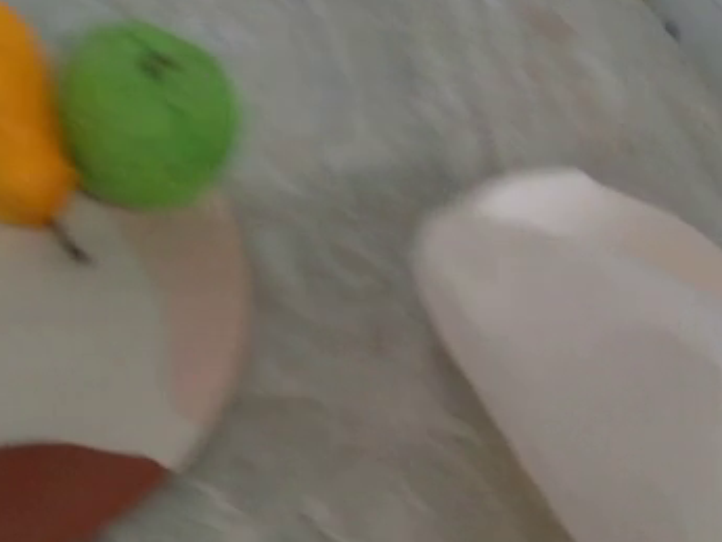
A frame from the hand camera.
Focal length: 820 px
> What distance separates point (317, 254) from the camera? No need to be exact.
Point (317, 254) sits about 39 centimeters away.
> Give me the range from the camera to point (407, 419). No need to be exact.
Around 35 centimeters.
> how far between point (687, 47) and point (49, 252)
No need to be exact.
Estimated: 62 centimeters.
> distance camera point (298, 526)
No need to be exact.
30 centimeters from the camera.
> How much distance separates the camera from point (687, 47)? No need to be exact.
Point (687, 47) sits about 74 centimeters away.
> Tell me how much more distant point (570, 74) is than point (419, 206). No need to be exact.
The gap is 14 centimeters.
